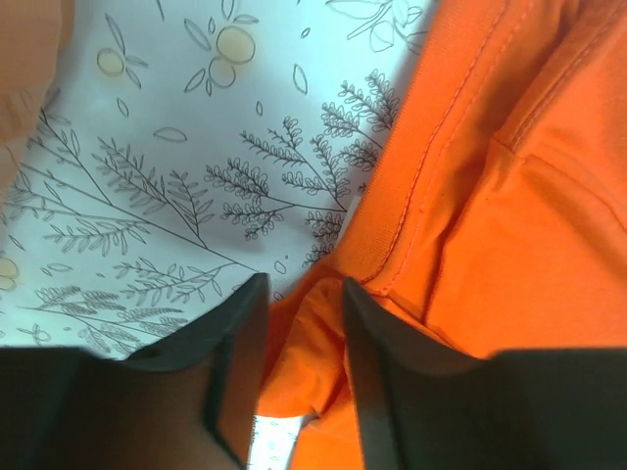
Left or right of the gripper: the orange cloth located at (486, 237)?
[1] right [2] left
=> 1
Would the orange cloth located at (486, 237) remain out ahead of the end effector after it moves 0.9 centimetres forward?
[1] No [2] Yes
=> 2
